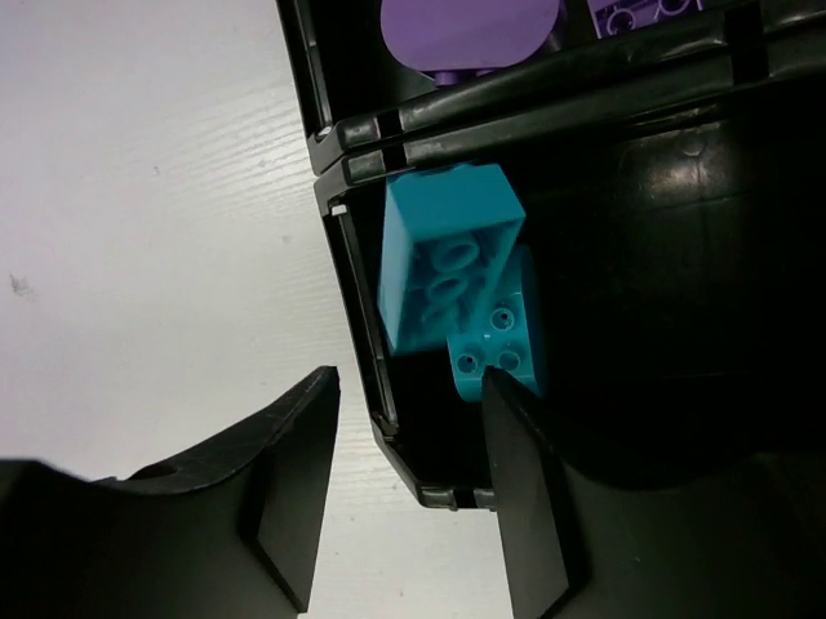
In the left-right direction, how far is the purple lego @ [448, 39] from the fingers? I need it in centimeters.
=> Right: 1.3 cm.
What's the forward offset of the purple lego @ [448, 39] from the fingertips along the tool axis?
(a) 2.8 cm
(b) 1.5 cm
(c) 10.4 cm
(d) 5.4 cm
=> (c) 10.4 cm
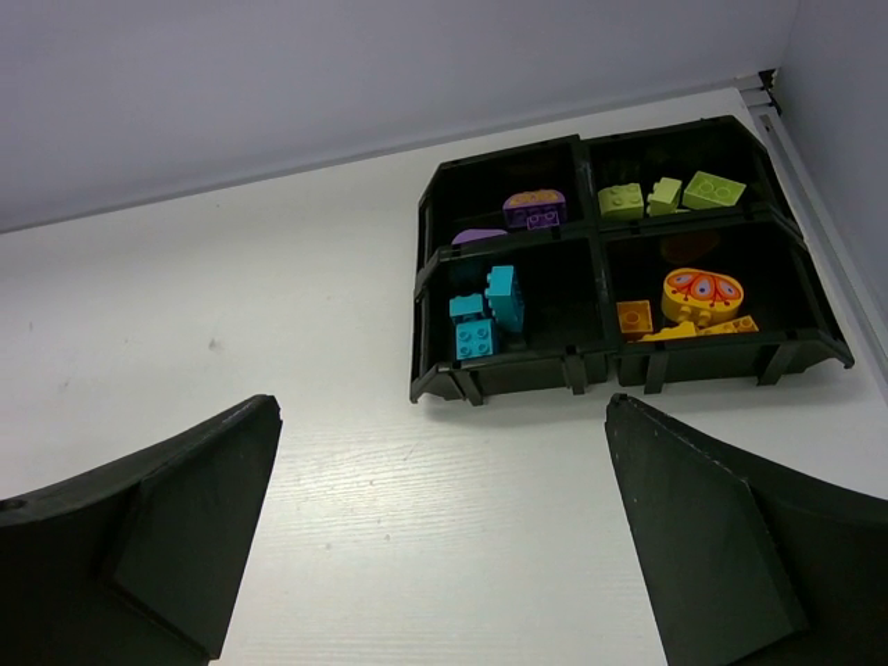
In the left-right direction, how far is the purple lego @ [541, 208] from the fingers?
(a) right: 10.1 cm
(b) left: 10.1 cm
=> (a) right: 10.1 cm
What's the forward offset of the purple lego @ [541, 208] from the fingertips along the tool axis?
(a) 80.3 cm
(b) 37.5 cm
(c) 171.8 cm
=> (b) 37.5 cm
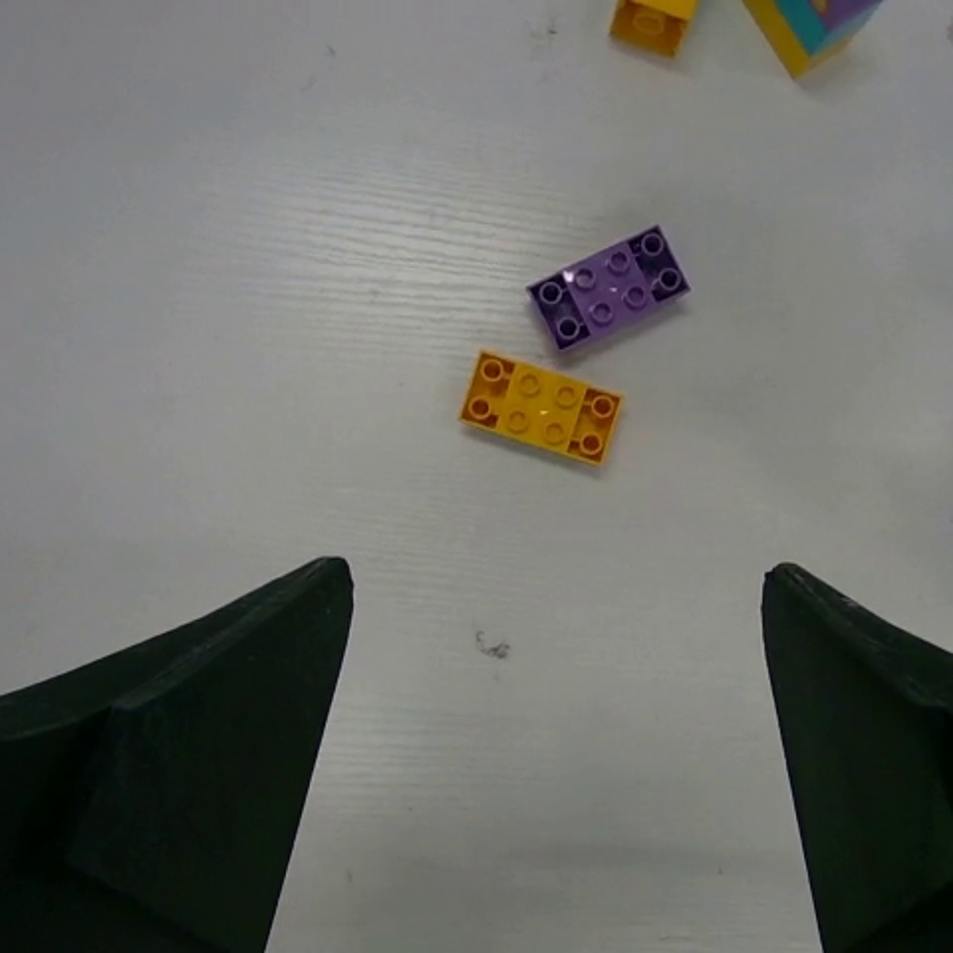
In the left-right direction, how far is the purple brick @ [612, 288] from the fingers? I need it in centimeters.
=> Right: 1.8 cm.
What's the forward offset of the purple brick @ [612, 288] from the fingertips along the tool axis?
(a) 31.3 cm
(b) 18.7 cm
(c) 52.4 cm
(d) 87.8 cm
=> (b) 18.7 cm
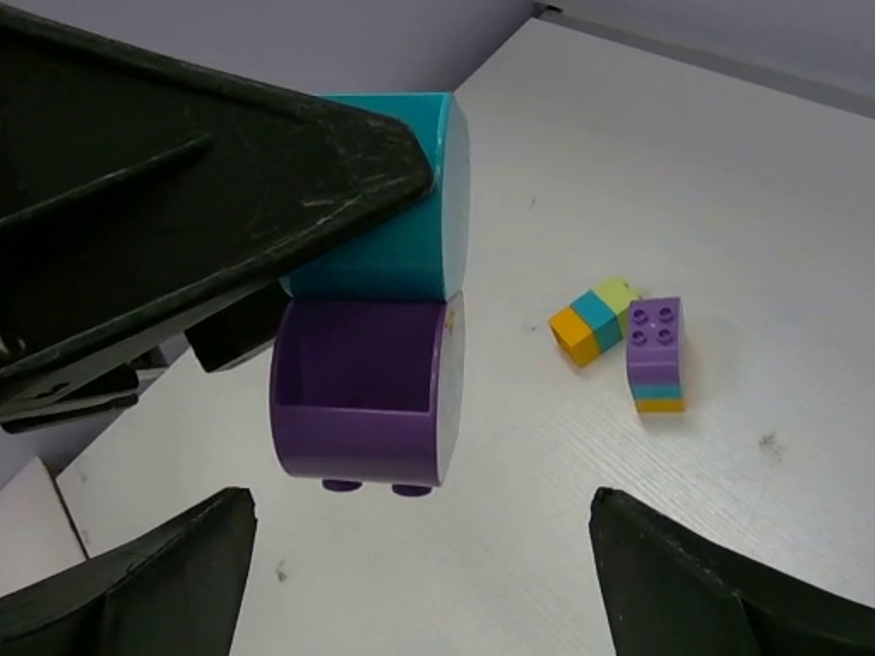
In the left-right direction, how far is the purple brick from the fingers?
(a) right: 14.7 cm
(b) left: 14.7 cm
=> (a) right: 14.7 cm
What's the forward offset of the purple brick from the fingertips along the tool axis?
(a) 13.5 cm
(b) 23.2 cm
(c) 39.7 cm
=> (b) 23.2 cm
